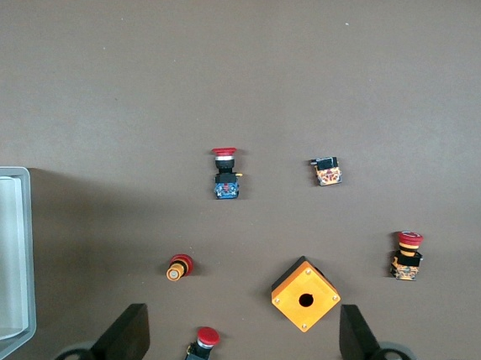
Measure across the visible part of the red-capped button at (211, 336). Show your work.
True size ≈ 3.5 cm
Endpoints: (198, 336), (219, 336)
Apparent size = 219 - 198 = 21 px
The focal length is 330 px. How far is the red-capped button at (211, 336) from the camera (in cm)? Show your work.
Distance from the camera = focal length × true size / apparent size = 330 × 3.5 / 21 = 55.0 cm
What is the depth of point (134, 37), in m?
0.486
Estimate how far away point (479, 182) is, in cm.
52.3
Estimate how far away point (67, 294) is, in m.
0.536
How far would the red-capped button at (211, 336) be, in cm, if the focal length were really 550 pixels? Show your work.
Distance from the camera = focal length × true size / apparent size = 550 × 3.5 / 21 = 91.7 cm
